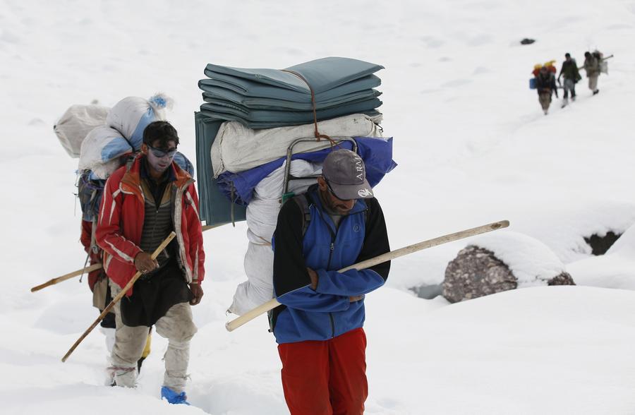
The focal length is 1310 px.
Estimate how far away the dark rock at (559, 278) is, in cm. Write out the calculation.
Edges: (546, 283), (574, 282)
True size ≈ 26.4 cm
Size in the image = √((574 − 546)² + (283 − 282)²) = 28 px
Depth = focal length × true size ÷ size in the image = 1310 × 26.4 ÷ 28 = 1235.1 cm
